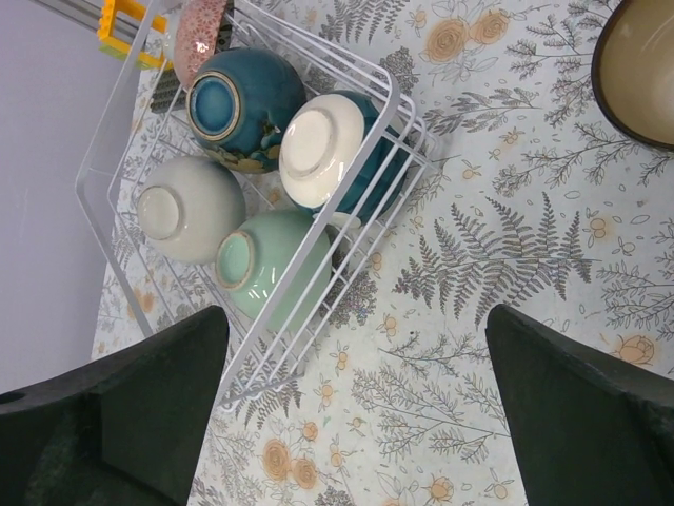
Calculate the distance from the spot at pixel [329, 378] to the spot at pixel [124, 369]. I need it in centimetres. Roughly is fine.
=> 35
What's the camera's distance to the spot at pixel [329, 378] in centimetres? Roughly is fine.
=> 43
Find the distance between the spot at pixel [561, 253] and the camera. I need it in centimetres. Roughly is fine.
=> 31
Would you say the spot at pixel [539, 440] sits under 30 cm away from the camera?
=> yes
Is the spot at pixel [614, 179] or is the spot at pixel [124, 369] the farther one from the camera?
=> spot at pixel [614, 179]
What is the depth value of the spot at pixel [634, 147] in centimetres? Roughly is fine.
=> 29
